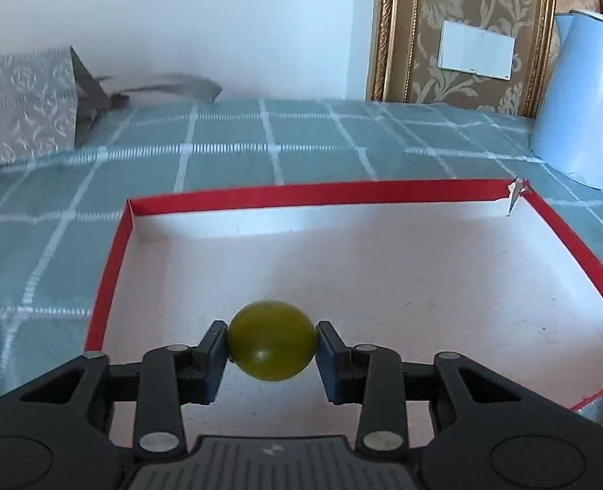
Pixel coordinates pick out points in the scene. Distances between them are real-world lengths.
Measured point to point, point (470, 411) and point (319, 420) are 0.108 m apart.
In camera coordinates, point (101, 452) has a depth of 0.051 m.
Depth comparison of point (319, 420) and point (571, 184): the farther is point (571, 184).
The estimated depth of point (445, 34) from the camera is 0.560 m.
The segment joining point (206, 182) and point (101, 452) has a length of 0.289 m.
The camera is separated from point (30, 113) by 0.317 m.
